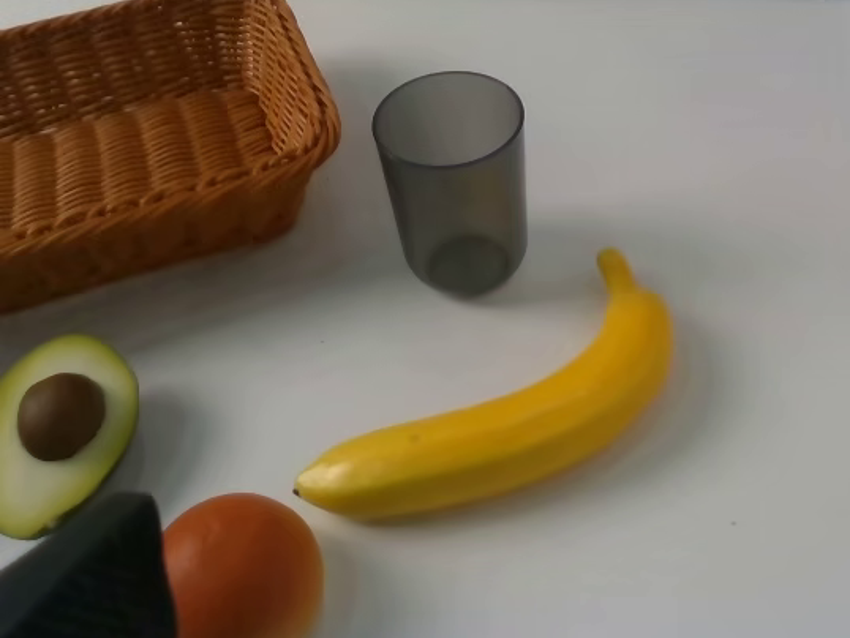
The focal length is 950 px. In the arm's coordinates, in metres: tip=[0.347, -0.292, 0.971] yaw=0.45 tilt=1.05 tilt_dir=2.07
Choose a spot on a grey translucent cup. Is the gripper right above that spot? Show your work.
Grey translucent cup: pixel (452, 180)
Spot straight below the gripper: below the picture
Error right in the picture ≈ -0.042 m
Error up in the picture ≈ 0.237 m
Picture right, in the arm's axes = (cos(yaw), sin(yaw)) = (cos(0.45), sin(0.45)) = (0.900, 0.435)
Picture up, in the arm's axes = (-sin(yaw), cos(yaw)) = (-0.435, 0.900)
Move = error right · picture right + error up · picture up = -0.042 · (0.900, 0.435) + 0.237 · (-0.435, 0.900) = (-0.141, 0.195) m
Goal = tip + move = (0.347, -0.292) + (-0.141, 0.195) = (0.206, -0.097) m
Length of the move = √((-0.141)² + 0.195²) = 0.241 m
Lined up (within 0.02 m)? 0.241 ≥ 0.02, so no
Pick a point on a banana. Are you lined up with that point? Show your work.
Banana: pixel (506, 425)
Spot straight below the gripper: below the picture
Error right in the picture ≈ -0.024 m
Error up in the picture ≈ 0.144 m
Picture right, in the arm's axes = (cos(yaw), sin(yaw)) = (cos(0.45), sin(0.45)) = (0.900, 0.435)
Picture up, in the arm's axes = (-sin(yaw), cos(yaw)) = (-0.435, 0.900)
Move = error right · picture right + error up · picture up = -0.024 · (0.900, 0.435) + 0.144 · (-0.435, 0.900) = (-0.084, 0.119) m
Goal = tip + move = (0.347, -0.292) + (-0.084, 0.119) = (0.263, -0.173) m
Length of the move = √((-0.084)² + 0.119²) = 0.146 m
Lined up (within 0.02 m)? 0.146 ≥ 0.02, so no
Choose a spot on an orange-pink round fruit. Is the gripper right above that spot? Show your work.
Orange-pink round fruit: pixel (239, 572)
Spot straight below the gripper: below the picture
Error right in the picture ≈ -0.119 m
Error up in the picture ≈ 0.078 m
Picture right, in the arm's axes = (cos(yaw), sin(yaw)) = (cos(0.45), sin(0.45)) = (0.900, 0.435)
Picture up, in the arm's axes = (-sin(yaw), cos(yaw)) = (-0.435, 0.900)
Move = error right · picture right + error up · picture up = -0.119 · (0.900, 0.435) + 0.078 · (-0.435, 0.900) = (-0.141, 0.018) m
Goal = tip + move = (0.347, -0.292) + (-0.141, 0.018) = (0.206, -0.274) m
Length of the move = √((-0.141)² + 0.018²) = 0.142 m
Lined up (within 0.02 m)? 0.142 ≥ 0.02, so no
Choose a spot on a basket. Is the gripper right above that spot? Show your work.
Basket: pixel (160, 229)
Spot straight below the gripper: below the picture
Error right in the picture ≈ -0.192 m
Error up in the picture ≈ 0.256 m
Picture right, in the arm's axes = (cos(yaw), sin(yaw)) = (cos(0.45), sin(0.45)) = (0.900, 0.435)
Picture up, in the arm's axes = (-sin(yaw), cos(yaw)) = (-0.435, 0.900)
Move = error right · picture right + error up · picture up = -0.192 · (0.900, 0.435) + 0.256 · (-0.435, 0.900) = (-0.284, 0.147) m
Goal = tip + move = (0.347, -0.292) + (-0.284, 0.147) = (0.063, -0.145) m
Length of the move = √((-0.284)² + 0.147²) = 0.320 m
Lined up (within 0.02 m)? 0.320 ≥ 0.02, so no
